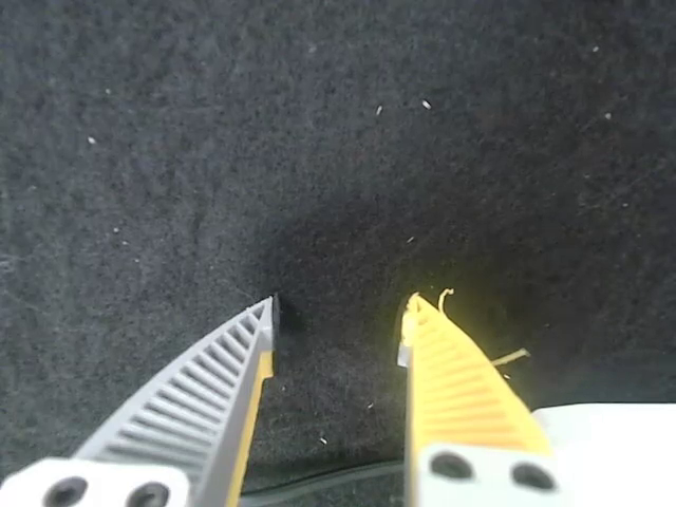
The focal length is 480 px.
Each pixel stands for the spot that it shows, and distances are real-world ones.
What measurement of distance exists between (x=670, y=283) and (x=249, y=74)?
4.57 inches

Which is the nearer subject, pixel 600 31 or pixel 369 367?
pixel 600 31

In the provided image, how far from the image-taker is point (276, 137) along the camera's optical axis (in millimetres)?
108

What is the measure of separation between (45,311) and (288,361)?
0.061 meters

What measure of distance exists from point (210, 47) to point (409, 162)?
0.050 m

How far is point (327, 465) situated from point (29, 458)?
0.268 ft

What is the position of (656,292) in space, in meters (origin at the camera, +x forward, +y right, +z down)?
(0.124, 0.085, 0.012)

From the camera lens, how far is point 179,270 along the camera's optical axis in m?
0.117

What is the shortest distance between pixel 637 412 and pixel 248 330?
4.34 inches

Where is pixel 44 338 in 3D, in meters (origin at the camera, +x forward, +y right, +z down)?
(0.120, -0.070, 0.023)

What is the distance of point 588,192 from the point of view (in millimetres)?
115

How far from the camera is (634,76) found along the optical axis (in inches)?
4.22

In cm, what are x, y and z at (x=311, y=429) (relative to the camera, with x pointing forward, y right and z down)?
(13.2, -0.4, 5.0)

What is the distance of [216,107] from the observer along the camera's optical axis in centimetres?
10.6

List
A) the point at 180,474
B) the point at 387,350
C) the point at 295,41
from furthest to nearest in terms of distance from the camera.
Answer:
the point at 387,350, the point at 295,41, the point at 180,474

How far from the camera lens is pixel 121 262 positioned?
115 mm

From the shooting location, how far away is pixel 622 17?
0.103 metres

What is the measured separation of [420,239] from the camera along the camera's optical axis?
4.60 inches

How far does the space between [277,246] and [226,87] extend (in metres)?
0.038

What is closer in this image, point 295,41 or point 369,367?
point 295,41

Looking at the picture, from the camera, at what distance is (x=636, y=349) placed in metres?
0.129

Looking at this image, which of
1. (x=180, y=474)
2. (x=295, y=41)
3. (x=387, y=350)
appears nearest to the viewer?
(x=180, y=474)

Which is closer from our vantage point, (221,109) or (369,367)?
(221,109)
